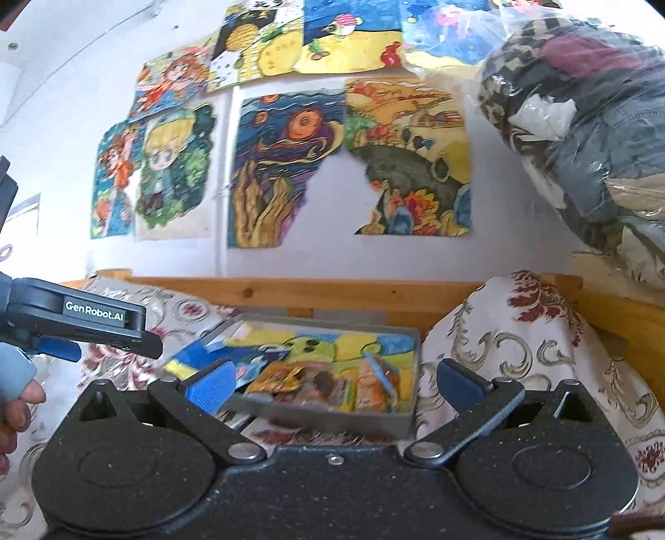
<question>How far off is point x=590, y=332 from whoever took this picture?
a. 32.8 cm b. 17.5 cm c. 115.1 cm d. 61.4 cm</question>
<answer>a.</answer>
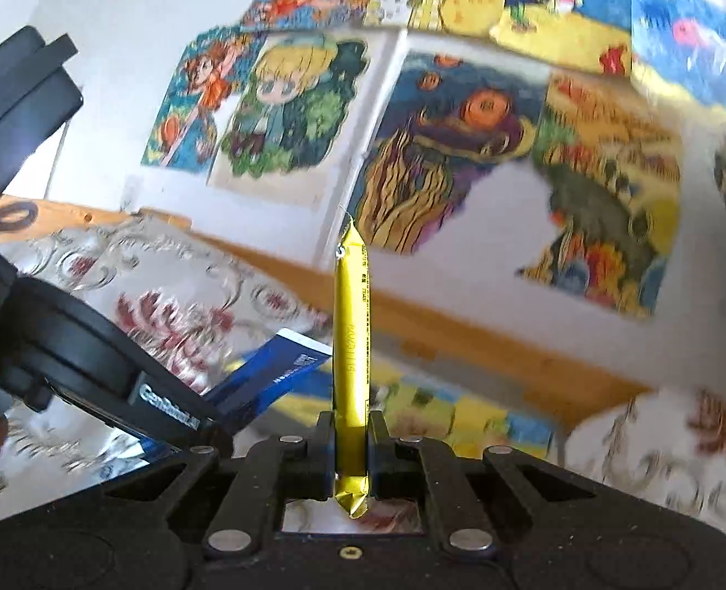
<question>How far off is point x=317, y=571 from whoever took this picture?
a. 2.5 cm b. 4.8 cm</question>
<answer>b.</answer>
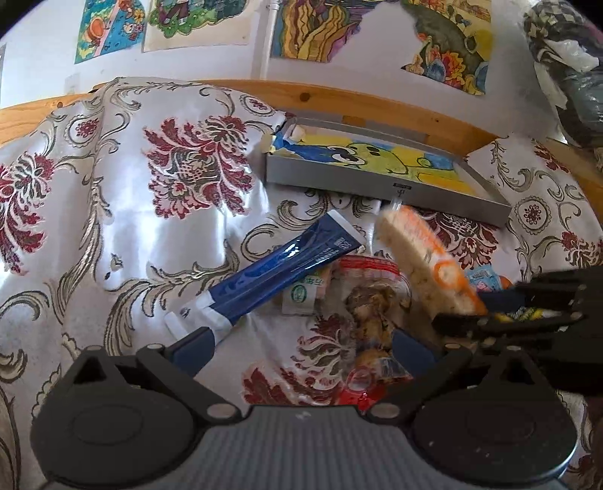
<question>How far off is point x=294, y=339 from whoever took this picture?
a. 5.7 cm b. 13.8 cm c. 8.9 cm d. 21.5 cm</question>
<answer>d.</answer>
